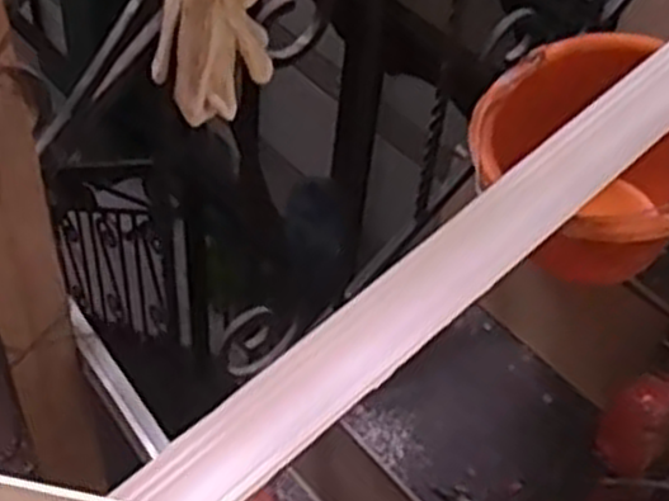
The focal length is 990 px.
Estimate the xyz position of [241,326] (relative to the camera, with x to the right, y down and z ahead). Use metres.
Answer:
(-0.099, 0.081, 1.040)

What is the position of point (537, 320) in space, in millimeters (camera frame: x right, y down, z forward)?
(245, 86, 1238)

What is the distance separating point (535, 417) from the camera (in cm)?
119.7

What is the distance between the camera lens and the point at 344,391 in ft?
2.480

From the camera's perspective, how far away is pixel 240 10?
720mm

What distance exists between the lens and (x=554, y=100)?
1.038 m

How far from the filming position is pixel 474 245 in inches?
33.74

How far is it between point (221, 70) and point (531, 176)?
331mm

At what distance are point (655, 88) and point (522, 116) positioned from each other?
0.124 metres

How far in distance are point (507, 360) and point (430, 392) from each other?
10.5 cm

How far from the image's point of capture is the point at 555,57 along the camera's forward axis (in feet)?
3.466

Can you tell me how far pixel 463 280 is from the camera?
0.836m

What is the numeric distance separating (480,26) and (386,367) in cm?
40.0

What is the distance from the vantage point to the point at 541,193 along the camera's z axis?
2.910ft

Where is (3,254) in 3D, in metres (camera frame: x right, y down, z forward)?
(-0.233, 0.003, 0.678)

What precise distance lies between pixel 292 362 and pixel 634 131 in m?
0.404

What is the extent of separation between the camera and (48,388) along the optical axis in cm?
79.8
